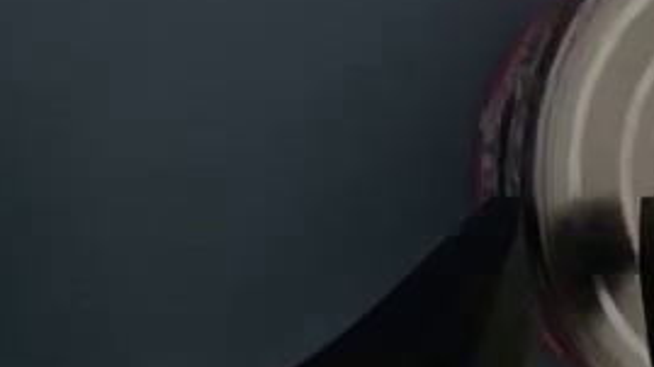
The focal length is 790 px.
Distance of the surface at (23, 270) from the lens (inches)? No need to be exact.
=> 5 inches
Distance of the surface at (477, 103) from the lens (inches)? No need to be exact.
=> 5 inches
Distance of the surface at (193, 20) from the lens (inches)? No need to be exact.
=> 5 inches
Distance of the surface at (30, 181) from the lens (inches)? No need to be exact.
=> 5 inches
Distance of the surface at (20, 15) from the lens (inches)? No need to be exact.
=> 5 inches
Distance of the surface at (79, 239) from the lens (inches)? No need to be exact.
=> 5 inches
